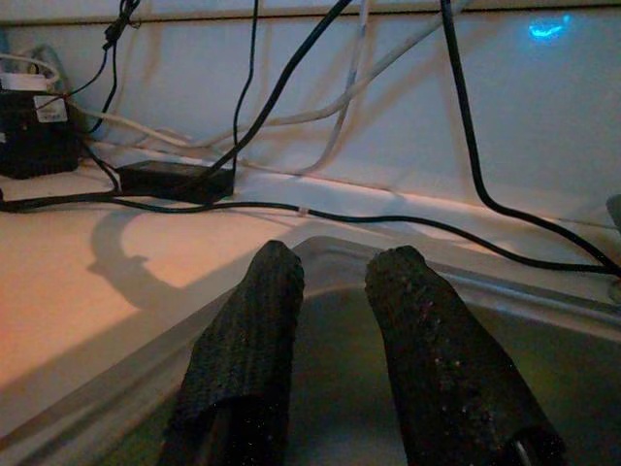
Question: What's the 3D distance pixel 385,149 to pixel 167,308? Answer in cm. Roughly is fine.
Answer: 24

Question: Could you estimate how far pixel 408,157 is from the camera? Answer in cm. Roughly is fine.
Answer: 36

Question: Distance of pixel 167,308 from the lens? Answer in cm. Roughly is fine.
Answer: 25

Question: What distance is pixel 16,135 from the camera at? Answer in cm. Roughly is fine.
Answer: 50

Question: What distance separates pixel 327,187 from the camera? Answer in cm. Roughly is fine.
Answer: 41

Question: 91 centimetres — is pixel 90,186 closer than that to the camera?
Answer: Yes.

